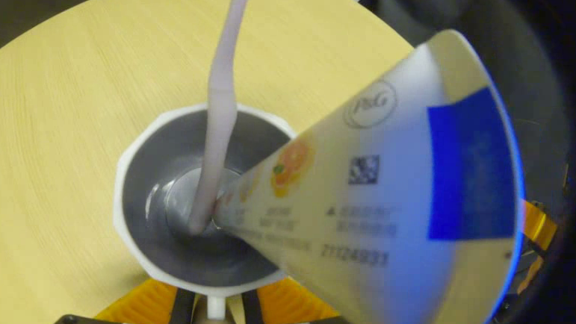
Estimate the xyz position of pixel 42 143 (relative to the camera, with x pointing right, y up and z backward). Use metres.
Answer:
(-0.246, 0.023, -0.144)

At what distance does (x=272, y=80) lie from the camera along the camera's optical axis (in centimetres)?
25.4

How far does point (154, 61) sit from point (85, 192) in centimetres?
18.0

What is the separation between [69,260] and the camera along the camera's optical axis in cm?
12.8

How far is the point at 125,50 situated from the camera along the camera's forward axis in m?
0.21

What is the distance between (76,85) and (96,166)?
123mm

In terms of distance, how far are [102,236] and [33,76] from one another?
27.0 centimetres

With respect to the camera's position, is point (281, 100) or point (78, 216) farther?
point (281, 100)

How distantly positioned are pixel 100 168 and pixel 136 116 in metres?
0.07

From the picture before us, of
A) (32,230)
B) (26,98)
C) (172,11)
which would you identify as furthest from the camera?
(172,11)

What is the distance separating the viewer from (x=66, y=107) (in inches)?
6.45

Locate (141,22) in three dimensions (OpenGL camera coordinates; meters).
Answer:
(-0.183, 0.228, -0.228)

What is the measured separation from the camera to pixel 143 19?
0.23 m

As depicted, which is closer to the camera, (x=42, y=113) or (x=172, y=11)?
(x=42, y=113)

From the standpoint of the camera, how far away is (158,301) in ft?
0.24

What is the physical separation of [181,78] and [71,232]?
21.1 centimetres

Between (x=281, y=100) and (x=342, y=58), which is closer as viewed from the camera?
(x=281, y=100)

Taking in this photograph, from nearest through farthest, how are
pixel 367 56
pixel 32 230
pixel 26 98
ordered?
pixel 32 230 → pixel 26 98 → pixel 367 56

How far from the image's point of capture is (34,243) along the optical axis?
0.372 feet

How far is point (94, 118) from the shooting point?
0.17m

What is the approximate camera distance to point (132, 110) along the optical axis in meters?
0.19

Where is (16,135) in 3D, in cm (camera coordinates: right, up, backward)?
(-29.3, 3.7, -12.9)

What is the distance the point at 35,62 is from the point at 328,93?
414 millimetres
